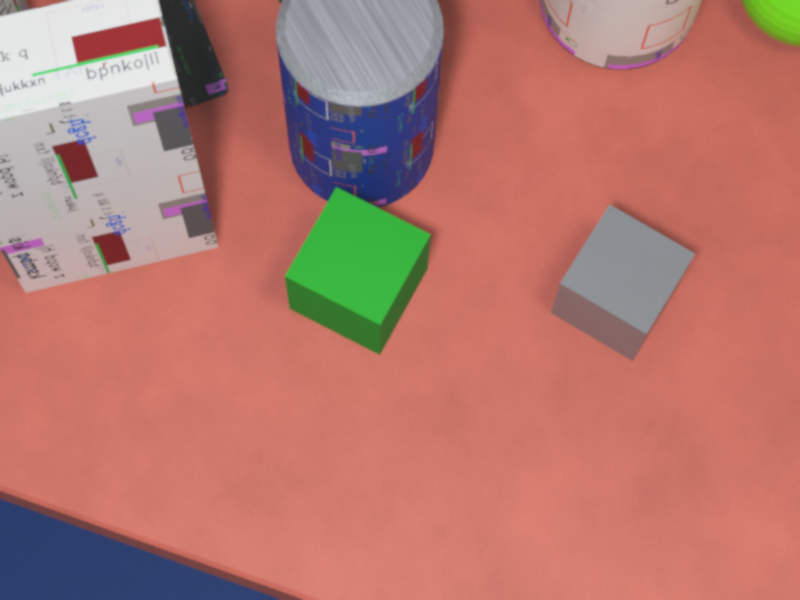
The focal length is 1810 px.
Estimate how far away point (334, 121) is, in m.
0.722
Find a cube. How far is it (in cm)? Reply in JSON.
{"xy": [357, 270], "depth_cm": 75.9}
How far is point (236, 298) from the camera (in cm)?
80.2
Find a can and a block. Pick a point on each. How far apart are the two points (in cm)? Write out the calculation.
Can: pixel (360, 93), depth: about 70.1 cm
Block: pixel (621, 282), depth: about 76.3 cm
Offset across the image: about 13.1 cm
Depth offset = 76.3 - 70.1 = 6.2 cm
Straight-line distance = sqrt(offset across the image^2 + depth offset^2) = sqrt(13.1^2 + 6.2^2) = 14.5 cm
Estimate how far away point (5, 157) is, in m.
0.665
